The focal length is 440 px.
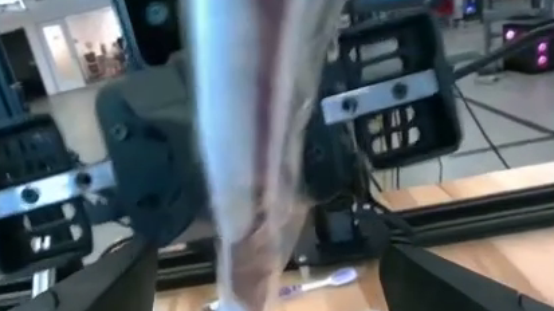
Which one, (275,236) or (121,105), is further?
(121,105)

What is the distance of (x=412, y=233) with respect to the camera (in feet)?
1.850

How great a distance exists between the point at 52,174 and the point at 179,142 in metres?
0.057

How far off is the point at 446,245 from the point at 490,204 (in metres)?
0.099

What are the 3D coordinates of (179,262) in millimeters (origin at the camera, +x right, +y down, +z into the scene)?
(-136, 147, 584)

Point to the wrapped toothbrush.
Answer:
(250, 138)

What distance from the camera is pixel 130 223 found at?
0.142 meters

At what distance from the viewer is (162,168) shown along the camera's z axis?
0.143m

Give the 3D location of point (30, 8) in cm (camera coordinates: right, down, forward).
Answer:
(-266.2, -159.1, 450.1)

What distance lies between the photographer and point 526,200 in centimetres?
60.1

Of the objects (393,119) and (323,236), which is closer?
(393,119)

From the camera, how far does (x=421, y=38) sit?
181 millimetres

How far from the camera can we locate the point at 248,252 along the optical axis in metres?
0.083

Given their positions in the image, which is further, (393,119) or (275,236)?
(393,119)

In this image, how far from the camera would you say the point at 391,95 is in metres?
0.175

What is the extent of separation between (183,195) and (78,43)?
17.086ft

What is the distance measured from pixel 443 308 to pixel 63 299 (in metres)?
0.067

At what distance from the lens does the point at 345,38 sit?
18.2 cm
